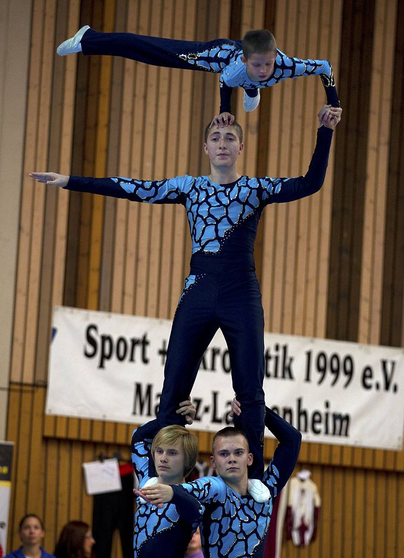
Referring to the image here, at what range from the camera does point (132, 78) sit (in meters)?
17.5

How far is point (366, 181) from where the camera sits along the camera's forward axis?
18.6m

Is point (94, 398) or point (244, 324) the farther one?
point (94, 398)

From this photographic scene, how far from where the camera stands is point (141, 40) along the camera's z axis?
26.9ft

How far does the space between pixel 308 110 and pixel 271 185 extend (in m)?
10.3

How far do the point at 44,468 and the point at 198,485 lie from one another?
29.2ft

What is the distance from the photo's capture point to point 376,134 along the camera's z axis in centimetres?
1875

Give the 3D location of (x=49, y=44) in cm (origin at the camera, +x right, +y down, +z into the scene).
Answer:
(-161, -248, 1700)

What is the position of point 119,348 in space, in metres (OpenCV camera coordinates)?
(-0.85, 0.73, 16.66)

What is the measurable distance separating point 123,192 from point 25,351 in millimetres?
8371

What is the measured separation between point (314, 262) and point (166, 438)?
10629 millimetres

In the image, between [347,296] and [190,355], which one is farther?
[347,296]

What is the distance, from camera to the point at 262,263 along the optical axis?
58.5 feet

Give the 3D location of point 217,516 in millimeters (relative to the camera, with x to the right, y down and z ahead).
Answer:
(72, 1124, 7605)

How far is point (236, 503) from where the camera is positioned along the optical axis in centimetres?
768

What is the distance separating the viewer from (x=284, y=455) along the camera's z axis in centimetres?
839

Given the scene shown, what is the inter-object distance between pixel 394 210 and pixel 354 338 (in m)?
1.64

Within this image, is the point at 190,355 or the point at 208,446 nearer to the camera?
the point at 190,355

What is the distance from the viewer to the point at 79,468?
16219 millimetres

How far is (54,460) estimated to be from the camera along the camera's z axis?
16094 millimetres

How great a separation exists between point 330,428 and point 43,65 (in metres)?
4.99
